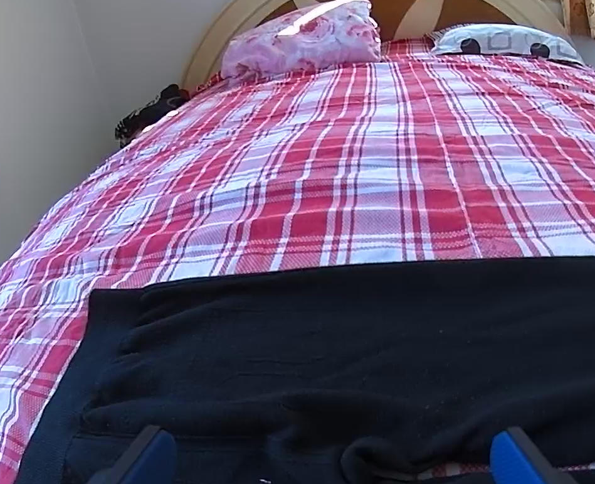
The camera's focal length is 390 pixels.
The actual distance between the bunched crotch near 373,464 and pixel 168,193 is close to 438 mm.
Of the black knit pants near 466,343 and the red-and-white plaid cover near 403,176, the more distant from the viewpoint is the red-and-white plaid cover.
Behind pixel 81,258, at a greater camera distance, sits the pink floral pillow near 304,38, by 706 mm.
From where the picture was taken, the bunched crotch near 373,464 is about 141 mm away.
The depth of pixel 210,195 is 436 mm.
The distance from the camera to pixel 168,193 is 493 mm.
